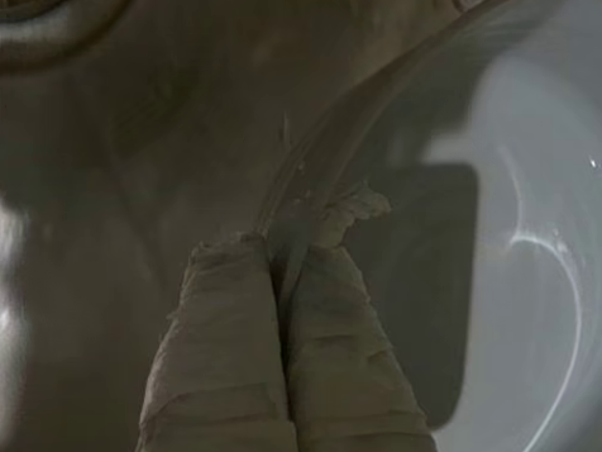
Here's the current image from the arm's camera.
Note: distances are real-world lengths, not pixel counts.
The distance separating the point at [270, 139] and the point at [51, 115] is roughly 8.6 centimeters.
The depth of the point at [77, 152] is 30.1 centimeters.
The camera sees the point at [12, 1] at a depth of 28.5 centimeters.
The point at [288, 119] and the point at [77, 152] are 8.4 centimeters apart.
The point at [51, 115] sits 29.6 centimeters from the camera.
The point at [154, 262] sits 32.1 centimeters from the camera.
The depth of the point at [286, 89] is 32.7 centimeters.
